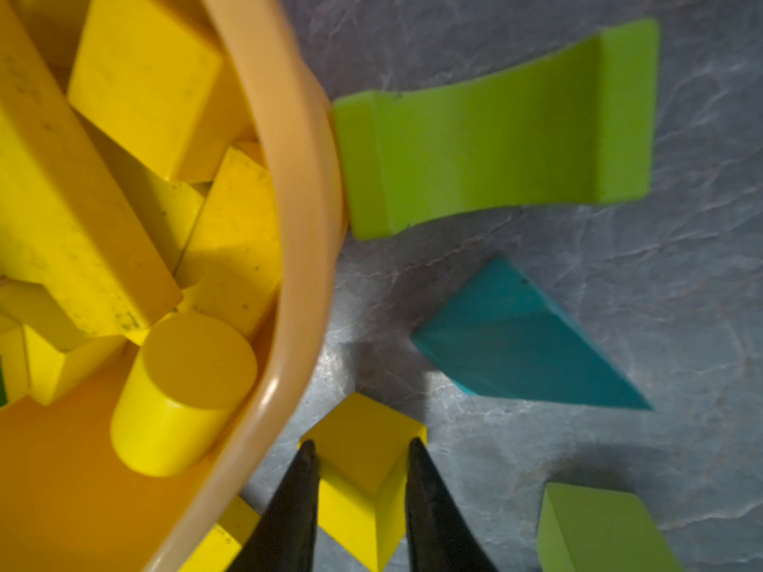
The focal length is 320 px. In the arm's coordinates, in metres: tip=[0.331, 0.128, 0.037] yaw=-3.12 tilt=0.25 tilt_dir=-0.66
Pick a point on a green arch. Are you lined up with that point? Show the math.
Green arch: pixel (492, 133)
Going straight down, the gripper lands at: (359, 461)
Offset right in the image ≈ 0.030 m
Offset up in the image ≈ 0.084 m
Image right, in the arm's axes = (cos(yaw), sin(yaw)) = (cos(-3.12), sin(-3.12)) = (-1.000, -0.022)
Image up, in the arm's axes = (-sin(yaw), cos(yaw)) = (0.022, -1.000)
Move = offset right · image right + offset up · image up = 0.030 · (-1.000, -0.022) + 0.084 · (0.022, -1.000) = (-0.028, -0.085) m
New position = tip + move = (0.331, 0.128) + (-0.028, -0.085) = (0.303, 0.043) m
Distance to move = √((-0.028)² + (-0.085)²) = 0.089 m
Lined up (within 0.02 m)? 0.089 ≥ 0.02, so no
